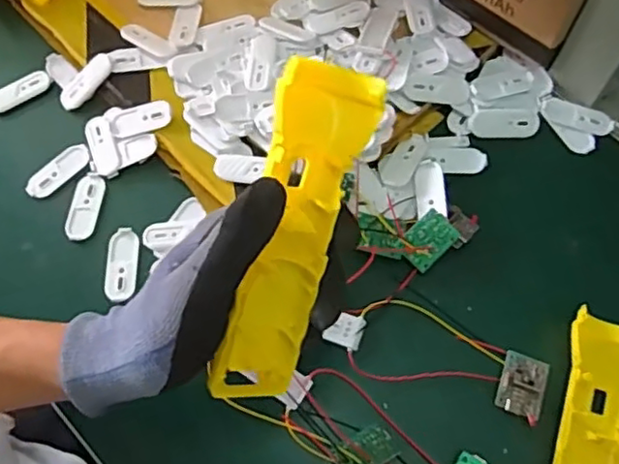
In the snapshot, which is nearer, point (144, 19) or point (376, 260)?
point (376, 260)

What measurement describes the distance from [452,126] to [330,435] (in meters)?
0.23

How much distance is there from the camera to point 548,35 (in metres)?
0.43

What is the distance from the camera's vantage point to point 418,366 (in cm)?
39.9

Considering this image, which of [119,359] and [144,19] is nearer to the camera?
[119,359]

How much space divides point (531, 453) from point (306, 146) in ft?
0.74

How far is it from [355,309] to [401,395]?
0.195 feet

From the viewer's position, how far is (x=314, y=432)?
1.248ft

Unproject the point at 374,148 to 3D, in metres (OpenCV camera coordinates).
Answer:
(0.043, -0.055, 0.426)

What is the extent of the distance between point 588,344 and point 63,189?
1.190ft

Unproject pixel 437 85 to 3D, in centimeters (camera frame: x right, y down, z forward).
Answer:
(8.9, -10.3, 45.5)

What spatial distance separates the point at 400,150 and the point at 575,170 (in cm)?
12.0

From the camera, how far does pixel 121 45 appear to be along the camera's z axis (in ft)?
1.58

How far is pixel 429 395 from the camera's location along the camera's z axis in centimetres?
39.3

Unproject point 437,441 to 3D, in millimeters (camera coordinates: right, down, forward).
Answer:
(75, 123, 383)

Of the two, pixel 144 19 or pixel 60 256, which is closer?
pixel 60 256

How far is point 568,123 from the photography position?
0.46m

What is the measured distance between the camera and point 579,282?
42.1cm

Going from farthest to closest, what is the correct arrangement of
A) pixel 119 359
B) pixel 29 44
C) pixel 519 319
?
pixel 29 44, pixel 519 319, pixel 119 359

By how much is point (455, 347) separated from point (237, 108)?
212 mm

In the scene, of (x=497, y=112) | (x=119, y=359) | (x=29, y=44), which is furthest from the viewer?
(x=29, y=44)

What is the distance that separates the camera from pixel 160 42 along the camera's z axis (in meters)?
0.48

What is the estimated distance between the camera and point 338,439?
1.243 feet
